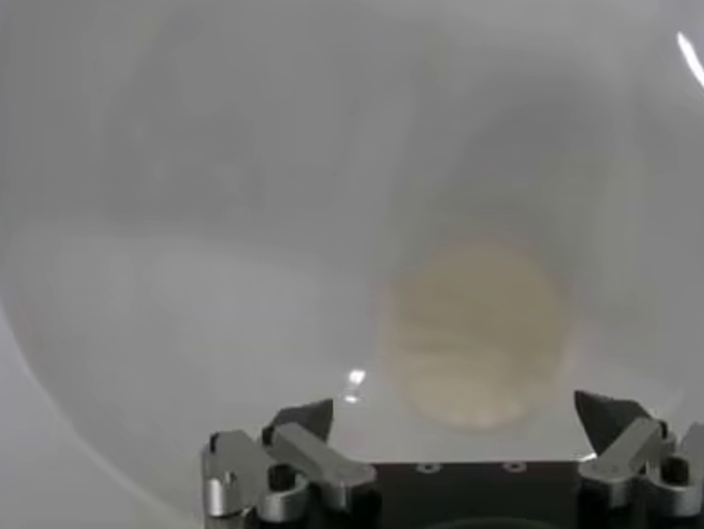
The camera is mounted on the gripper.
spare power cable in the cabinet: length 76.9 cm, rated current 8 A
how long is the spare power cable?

The spare power cable is 76.9 cm long.

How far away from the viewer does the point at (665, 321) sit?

Approximately 27.5 centimetres

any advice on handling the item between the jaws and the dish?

Close the jaws gently around its sides, since it may be soft, and avoid pressing on the dish.

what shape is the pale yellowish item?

roughly round

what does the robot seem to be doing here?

It seems to be picking something up from, or placing it into, a white dish.

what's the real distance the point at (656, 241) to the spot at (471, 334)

Approximately 10.0 centimetres

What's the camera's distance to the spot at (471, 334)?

Approximately 26.5 centimetres

